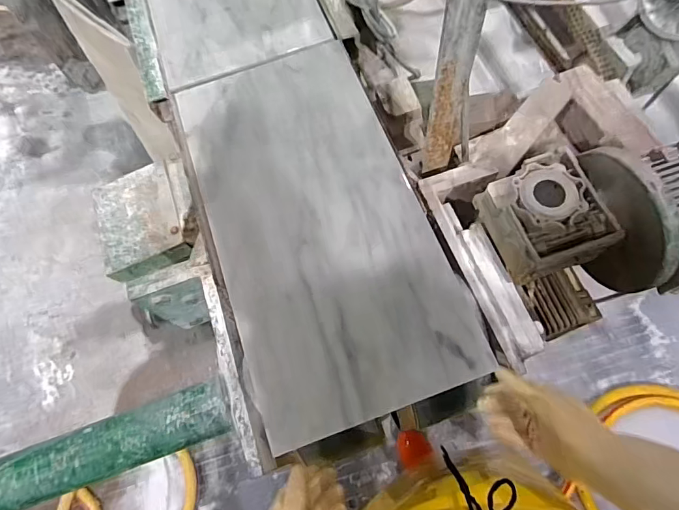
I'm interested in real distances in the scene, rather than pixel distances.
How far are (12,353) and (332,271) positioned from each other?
1.306m

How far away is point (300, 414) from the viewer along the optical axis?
548 mm

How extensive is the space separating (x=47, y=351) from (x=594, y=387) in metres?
1.675

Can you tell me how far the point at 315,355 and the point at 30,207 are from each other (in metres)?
1.486

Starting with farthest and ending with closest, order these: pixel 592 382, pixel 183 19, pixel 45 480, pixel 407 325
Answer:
1. pixel 592 382
2. pixel 183 19
3. pixel 45 480
4. pixel 407 325

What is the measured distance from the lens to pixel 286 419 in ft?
1.801

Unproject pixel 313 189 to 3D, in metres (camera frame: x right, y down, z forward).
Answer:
(-0.040, -0.100, 0.665)

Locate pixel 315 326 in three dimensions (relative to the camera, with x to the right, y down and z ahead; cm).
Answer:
(-3.2, 9.7, 59.1)

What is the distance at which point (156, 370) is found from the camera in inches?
52.91

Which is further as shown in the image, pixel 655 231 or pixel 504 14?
pixel 504 14

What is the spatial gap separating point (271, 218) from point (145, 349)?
3.058 ft

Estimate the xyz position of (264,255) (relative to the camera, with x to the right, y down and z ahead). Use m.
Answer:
(-0.109, 0.001, 0.635)

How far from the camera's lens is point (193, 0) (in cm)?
83.7

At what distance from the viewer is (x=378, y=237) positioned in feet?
2.064

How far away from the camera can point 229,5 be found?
2.723ft

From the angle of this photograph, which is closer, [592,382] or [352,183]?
[352,183]

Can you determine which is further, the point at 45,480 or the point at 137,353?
the point at 137,353

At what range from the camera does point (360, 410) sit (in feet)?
1.793

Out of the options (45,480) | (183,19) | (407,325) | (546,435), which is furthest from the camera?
(183,19)

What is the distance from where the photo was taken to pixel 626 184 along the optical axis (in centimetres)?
51.8

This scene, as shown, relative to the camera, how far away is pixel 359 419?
1.781ft

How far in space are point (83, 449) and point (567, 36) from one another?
1.908 metres

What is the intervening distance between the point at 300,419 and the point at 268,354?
94mm
